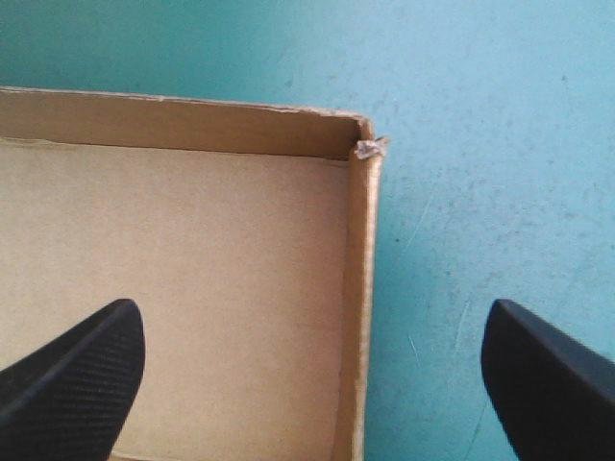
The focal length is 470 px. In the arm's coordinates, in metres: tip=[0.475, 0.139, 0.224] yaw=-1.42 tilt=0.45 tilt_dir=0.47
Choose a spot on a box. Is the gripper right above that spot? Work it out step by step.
Box: at (225, 215)
Going straight down, the gripper lands at: (343, 284)
Gap right in the picture ≈ -0.067 m
Gap up in the picture ≈ 0.036 m
Picture right, in the arm's axes = (cos(yaw), sin(yaw)) = (cos(-1.42), sin(-1.42)) = (0.150, -0.989)
Picture up, in the arm's axes = (-sin(yaw), cos(yaw)) = (0.989, 0.150)
Move = gap right · picture right + gap up · picture up = -0.067 · (0.150, -0.989) + 0.036 · (0.989, 0.150) = (0.026, 0.072) m
New position = tip + move = (0.475, 0.139) + (0.026, 0.072) = (0.501, 0.211) m
Distance to move = √(0.026² + 0.072²) = 0.077 m
Lined up (within 0.02 m)? 0.077 ≥ 0.02, so no
